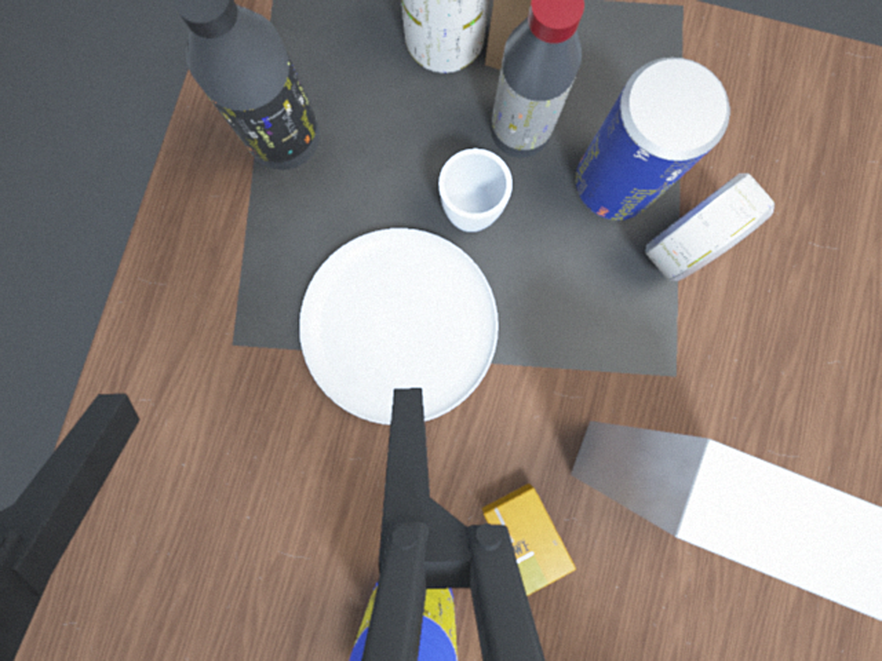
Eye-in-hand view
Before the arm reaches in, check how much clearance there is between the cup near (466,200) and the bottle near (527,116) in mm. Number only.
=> 30
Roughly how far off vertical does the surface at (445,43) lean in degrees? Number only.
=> 0
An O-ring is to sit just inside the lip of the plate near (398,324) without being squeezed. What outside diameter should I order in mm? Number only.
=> 150
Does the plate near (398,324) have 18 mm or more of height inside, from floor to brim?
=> Nope.
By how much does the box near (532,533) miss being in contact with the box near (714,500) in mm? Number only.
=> 31
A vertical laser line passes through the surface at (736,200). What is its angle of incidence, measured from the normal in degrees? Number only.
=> 5
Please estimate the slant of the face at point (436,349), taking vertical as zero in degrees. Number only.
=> 90
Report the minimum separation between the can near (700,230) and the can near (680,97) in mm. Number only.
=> 23
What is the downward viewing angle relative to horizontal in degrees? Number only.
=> 83
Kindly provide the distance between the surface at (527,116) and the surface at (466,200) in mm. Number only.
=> 83
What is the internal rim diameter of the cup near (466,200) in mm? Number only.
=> 45
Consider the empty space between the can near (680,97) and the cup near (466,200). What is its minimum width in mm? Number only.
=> 61
